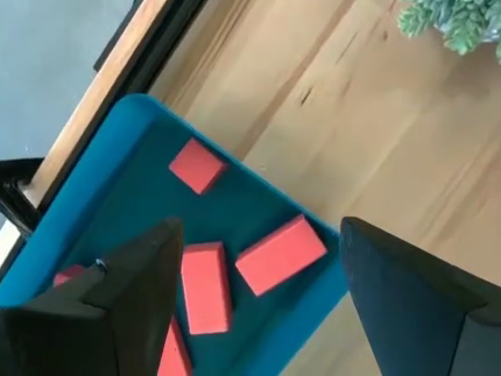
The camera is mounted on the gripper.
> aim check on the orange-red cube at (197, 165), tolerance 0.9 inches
Nope
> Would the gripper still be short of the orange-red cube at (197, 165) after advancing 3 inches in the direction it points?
Yep
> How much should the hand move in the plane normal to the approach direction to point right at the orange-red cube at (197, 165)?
1.5 inches to the left, 1.4 inches down
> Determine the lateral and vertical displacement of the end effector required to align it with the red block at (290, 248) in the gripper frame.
1.1 inches to the right, 3.4 inches down
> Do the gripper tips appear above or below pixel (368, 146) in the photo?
Below
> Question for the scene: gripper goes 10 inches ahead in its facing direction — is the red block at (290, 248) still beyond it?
Nope
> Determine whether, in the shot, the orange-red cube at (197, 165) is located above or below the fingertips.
Above
